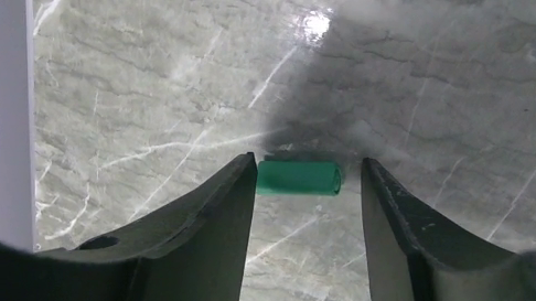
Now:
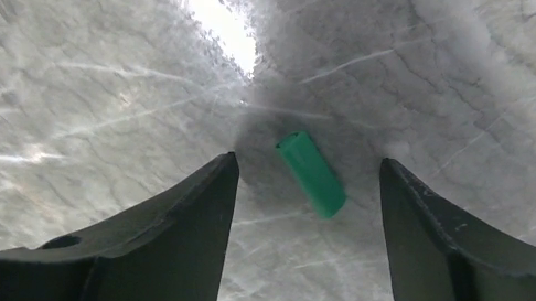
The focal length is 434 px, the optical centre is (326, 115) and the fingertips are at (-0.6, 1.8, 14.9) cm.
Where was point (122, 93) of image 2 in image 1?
[146, 171]
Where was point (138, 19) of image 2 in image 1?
[123, 113]
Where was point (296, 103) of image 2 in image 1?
[255, 126]
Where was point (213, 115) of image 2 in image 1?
[208, 162]
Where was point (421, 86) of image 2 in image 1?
[341, 64]
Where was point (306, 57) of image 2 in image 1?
[239, 86]
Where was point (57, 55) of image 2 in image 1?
[98, 161]
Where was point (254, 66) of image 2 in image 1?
[210, 111]
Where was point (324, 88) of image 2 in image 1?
[268, 104]
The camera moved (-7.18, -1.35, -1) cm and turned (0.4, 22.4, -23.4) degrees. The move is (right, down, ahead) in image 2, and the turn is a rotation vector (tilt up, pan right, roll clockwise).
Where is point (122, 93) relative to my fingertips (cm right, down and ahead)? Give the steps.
In image 1: (146, 171)
Lens distortion: small
With the camera's turn undone = (146, 171) rotated by (-0.4, -22.4, 23.4) degrees = (-114, 50)
Shift in x = -114 - 122 = -236 px
Pixels from centre = -114 - 326 = -440 px
Depth = (focal length * move right - pixels from centre * move ahead) / shift = (434 * (-7.18) - (-440) * (-1)) / (-236) = (-3116.12 - 440) / (-236) = -3556.12 / (-236) = 15.1 cm
Right of the camera = (x - centre x) * depth / focal length = (122 - 326) * 15.1 / 434 = -7.1 cm
Down from the camera = (y - centre y) * depth / focal length = (93 - 115) * 15.1 / 434 = -0.8 cm
Offset = (right, down, depth) - fingertips = (-7.1, -0.8, 15.1) - (-0.6, 1.8, 14.9) = (-6.5, -2.6, 0.2) cm
Between the fingers? no
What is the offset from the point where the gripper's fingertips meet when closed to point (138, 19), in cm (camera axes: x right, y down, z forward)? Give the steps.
In image 1: (123, 113)
Lens distortion: small
With the camera's turn undone = (123, 113) rotated by (-0.4, -22.4, 23.4) degrees = (-115, -33)
Shift in x = -115 - 138 = -253 px
Pixels from centre = -115 - 326 = -441 px
Depth = (focal length * move right - pixels from centre * move ahead) / shift = (434 * (-7.18) - (-441) * (-1)) / (-253) = (-3116.12 - 441) / (-253) = -3557.12 / (-253) = 14.1 cm
Right of the camera = (x - centre x) * depth / focal length = (138 - 326) * 14.1 / 434 = -6.1 cm
Down from the camera = (y - centre y) * depth / focal length = (19 - 115) * 14.1 / 434 = -3.1 cm
Offset = (right, down, depth) - fingertips = (-6.1, -3.1, 14.1) - (-0.6, 1.8, 14.9) = (-5.5, -4.9, -0.8) cm
Between the fingers? no
